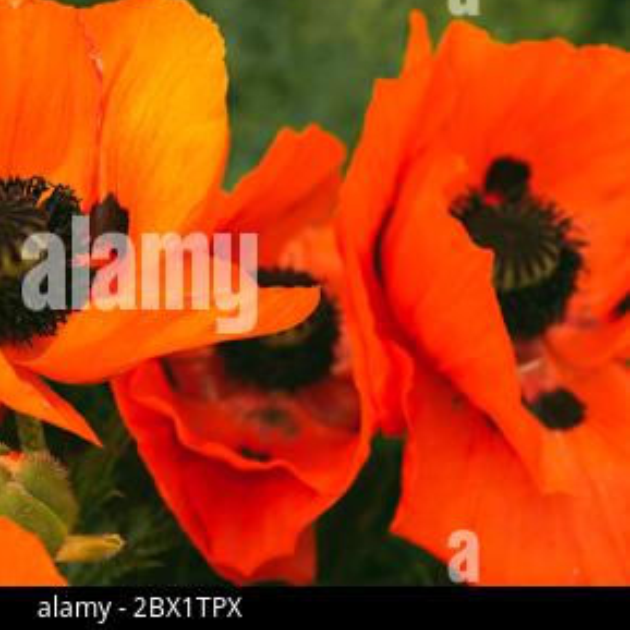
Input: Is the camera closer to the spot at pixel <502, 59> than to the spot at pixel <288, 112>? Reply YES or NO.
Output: YES
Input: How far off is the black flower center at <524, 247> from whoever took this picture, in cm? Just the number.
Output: 57.7
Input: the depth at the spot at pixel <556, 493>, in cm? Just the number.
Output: 54.7
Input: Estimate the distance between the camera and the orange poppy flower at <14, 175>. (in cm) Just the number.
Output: 56.4
